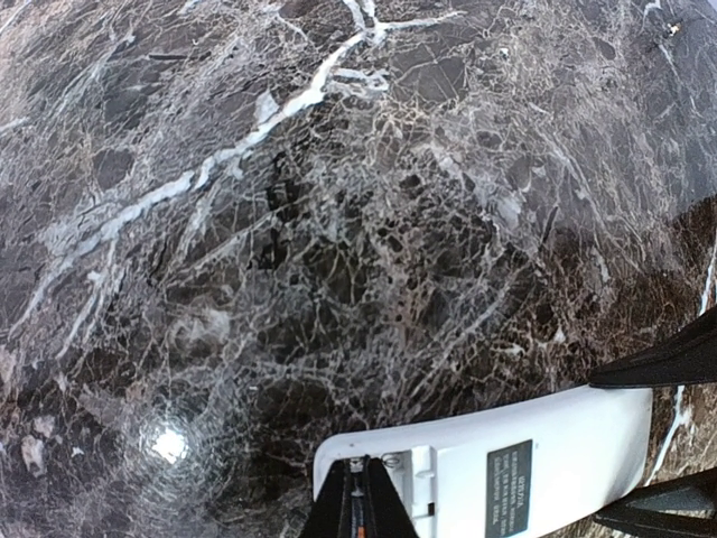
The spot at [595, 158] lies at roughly 14.4cm from the camera.
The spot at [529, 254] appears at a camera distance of 13.3cm.
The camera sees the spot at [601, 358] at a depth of 13.2cm.
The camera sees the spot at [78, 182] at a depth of 11.3cm.
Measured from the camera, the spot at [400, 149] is 13.1cm away.
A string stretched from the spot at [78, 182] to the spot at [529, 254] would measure 16.8cm.
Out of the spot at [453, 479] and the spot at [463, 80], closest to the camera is the spot at [453, 479].
